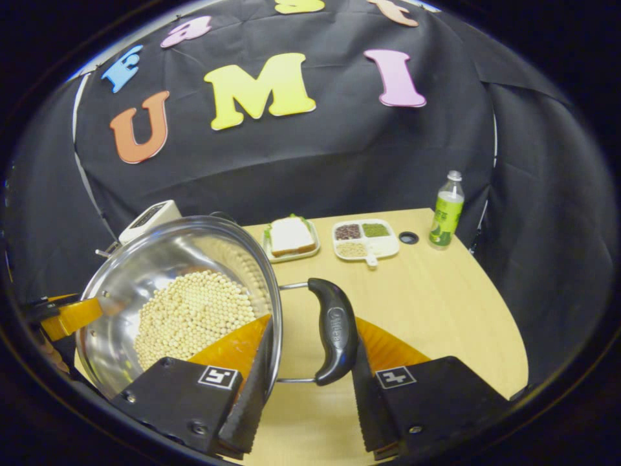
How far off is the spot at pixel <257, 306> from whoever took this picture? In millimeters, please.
Depth: 172 millimeters.
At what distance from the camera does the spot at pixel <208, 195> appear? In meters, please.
0.696 meters or so.
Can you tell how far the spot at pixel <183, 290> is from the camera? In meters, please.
I'd estimate 0.203 meters.
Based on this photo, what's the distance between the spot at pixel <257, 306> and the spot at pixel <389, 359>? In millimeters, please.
128 millimeters
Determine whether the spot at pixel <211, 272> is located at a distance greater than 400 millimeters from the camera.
no
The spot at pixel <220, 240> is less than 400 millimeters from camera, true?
yes
